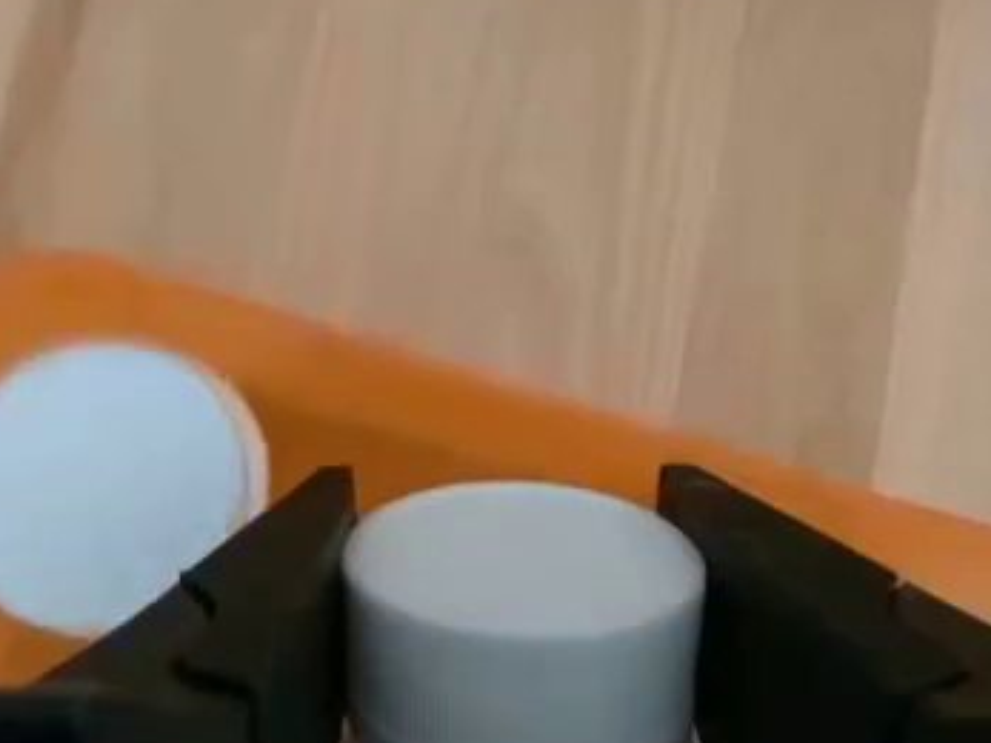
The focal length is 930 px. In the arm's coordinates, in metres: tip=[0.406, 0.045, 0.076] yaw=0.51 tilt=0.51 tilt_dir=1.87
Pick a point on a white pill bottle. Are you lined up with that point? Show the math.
White pill bottle: pixel (526, 584)
Going straight down, the gripper lands at: (501, 502)
Offset right in the picture ≈ -0.004 m
Offset up in the picture ≈ -0.007 m
Picture right, in the arm's axes = (cos(yaw), sin(yaw)) = (cos(0.51), sin(0.51)) = (0.873, 0.488)
Picture up, in the arm's axes = (-sin(yaw), cos(yaw)) = (-0.488, 0.873)
Move = offset right * picture right + offset up * picture up = -0.004 * (0.873, 0.488) + (-0.007) * (-0.488, 0.873) = (0.000, -0.008) m
Goal = tip + move = (0.406, 0.045) + (0.000, -0.008) = (0.406, 0.037) m
Distance to move = sqrt(0.000^2 + (-0.008)^2) = 0.008 m
Lined up (within 0.02 m)? 0.008 < 0.02, so yes
